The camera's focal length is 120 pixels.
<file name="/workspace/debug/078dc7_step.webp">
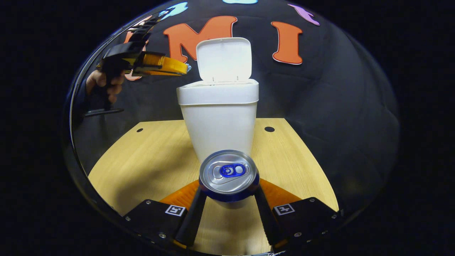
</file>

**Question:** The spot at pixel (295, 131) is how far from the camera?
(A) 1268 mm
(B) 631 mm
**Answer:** B

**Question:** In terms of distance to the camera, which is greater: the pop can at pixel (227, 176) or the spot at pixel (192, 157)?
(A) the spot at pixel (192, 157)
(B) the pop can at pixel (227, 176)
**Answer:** A

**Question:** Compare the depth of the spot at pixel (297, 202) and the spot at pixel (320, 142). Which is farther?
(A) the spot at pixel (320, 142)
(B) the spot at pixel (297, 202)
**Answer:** A

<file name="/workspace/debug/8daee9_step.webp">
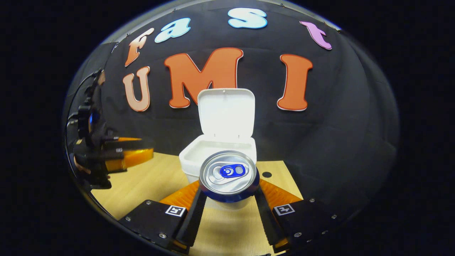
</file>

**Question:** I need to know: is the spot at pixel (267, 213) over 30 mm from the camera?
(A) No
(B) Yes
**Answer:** B

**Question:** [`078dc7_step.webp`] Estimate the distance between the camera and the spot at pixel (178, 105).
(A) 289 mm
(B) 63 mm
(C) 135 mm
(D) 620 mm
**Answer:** D

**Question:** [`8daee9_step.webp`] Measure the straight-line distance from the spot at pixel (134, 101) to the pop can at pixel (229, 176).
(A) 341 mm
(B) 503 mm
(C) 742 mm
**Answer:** C

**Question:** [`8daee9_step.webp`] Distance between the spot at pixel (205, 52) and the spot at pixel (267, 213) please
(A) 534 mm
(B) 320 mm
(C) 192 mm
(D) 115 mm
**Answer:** A

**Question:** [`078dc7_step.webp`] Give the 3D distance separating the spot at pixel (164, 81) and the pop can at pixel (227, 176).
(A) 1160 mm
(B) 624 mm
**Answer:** B

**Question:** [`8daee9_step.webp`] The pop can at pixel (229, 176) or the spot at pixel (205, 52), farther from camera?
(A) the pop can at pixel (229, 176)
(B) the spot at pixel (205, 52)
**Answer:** B

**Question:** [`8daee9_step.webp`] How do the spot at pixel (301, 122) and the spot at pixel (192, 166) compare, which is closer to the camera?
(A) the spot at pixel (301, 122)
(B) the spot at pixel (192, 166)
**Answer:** B

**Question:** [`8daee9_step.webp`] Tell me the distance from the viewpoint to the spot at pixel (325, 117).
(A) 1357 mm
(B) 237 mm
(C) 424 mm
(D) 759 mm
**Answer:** C

